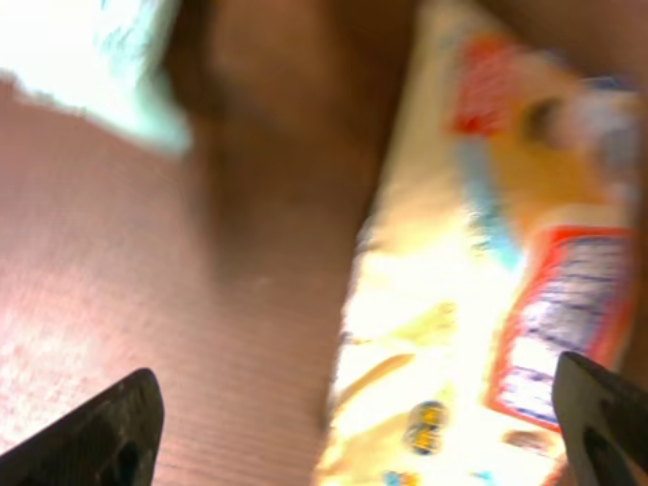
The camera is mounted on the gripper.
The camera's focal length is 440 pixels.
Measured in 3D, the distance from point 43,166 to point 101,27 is 5cm.
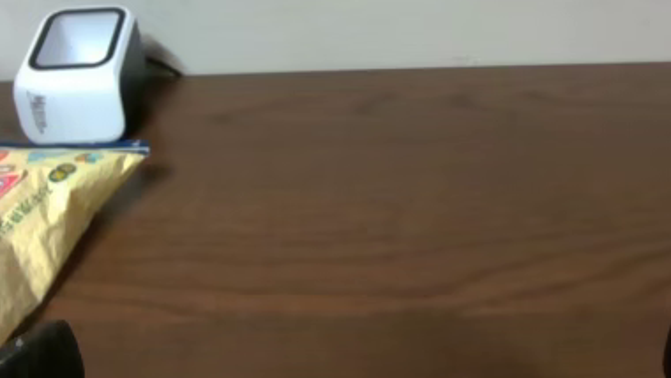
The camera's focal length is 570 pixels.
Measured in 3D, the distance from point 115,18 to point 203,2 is 9cm.
